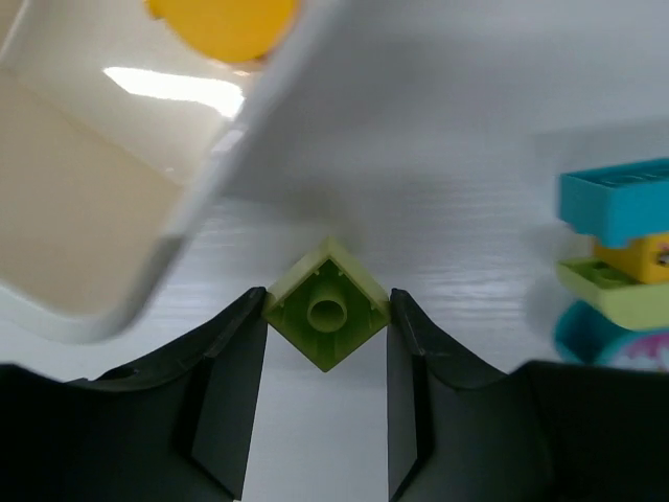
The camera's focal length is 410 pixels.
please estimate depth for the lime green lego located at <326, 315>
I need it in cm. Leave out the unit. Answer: 14.1
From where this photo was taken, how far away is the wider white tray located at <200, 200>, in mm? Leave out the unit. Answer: 75
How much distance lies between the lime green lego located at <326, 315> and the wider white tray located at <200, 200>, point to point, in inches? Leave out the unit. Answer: 3.0
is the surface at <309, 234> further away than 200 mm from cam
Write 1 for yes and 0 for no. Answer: 0
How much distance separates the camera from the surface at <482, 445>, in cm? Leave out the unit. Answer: 4.5
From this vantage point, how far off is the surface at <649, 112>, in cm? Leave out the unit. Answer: 16.0
